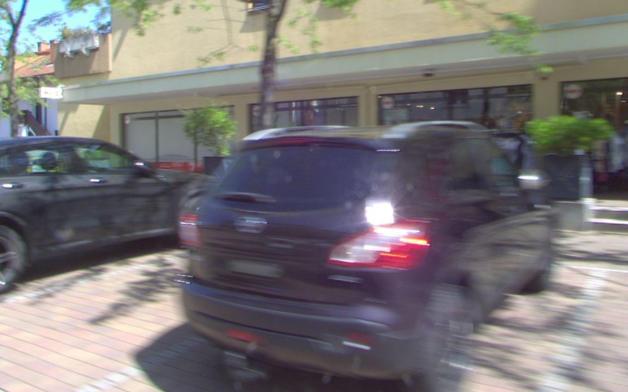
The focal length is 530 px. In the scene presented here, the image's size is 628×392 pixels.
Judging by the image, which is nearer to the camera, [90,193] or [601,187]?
[90,193]

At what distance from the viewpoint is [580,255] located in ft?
22.0

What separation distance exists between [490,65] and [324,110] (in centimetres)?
572

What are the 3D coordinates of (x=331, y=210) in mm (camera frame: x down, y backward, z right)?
(70, -2742, 89)

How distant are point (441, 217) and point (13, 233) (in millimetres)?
4737

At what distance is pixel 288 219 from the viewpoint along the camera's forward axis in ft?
9.08

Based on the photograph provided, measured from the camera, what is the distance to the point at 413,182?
296cm

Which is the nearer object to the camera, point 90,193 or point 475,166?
point 475,166

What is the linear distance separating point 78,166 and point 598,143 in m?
7.37

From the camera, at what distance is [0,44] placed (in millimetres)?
17706

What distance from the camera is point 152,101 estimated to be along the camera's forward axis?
18855mm

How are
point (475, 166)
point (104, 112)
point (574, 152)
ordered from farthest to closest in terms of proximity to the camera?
1. point (104, 112)
2. point (574, 152)
3. point (475, 166)

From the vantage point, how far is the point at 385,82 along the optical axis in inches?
536

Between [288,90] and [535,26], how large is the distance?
832 cm

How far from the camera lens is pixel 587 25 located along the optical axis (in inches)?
354

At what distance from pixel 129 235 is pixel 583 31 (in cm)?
813

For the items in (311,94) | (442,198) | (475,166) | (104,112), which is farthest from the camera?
(104,112)

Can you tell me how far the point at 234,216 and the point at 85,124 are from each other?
66.6ft

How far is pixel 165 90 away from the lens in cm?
1532

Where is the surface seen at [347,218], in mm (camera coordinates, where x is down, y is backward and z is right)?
(109, -2714, 172)

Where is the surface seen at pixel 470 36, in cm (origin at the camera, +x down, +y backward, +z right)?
(-364, -1226, 370)

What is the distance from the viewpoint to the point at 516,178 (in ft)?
15.2
